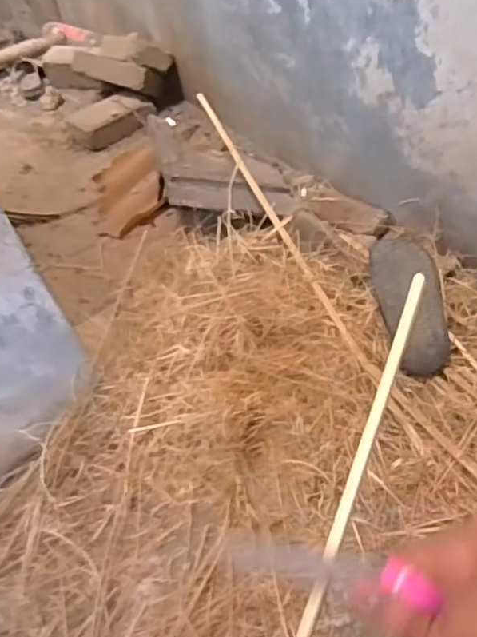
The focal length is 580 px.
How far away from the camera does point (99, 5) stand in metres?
1.807

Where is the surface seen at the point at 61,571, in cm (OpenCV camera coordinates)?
(-24.0, 36.7, 89.1)

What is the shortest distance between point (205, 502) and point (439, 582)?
70.0cm

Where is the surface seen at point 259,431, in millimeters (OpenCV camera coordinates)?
(46, 198, 998)

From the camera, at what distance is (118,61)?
5.276ft

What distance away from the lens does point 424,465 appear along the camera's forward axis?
0.876 m

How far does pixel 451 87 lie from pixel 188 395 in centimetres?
68.8

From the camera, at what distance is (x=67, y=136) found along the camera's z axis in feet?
5.373

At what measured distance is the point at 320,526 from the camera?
0.873 m

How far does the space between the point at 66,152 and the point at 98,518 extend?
3.250ft

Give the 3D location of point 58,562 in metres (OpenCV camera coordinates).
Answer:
(-0.247, 0.360, 0.906)

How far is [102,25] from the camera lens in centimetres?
184.3

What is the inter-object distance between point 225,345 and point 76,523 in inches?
13.77

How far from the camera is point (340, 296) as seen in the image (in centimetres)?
109.2

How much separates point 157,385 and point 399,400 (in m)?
0.400

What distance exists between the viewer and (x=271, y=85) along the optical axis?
4.448 ft

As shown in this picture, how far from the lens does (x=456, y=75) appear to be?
0.940 metres
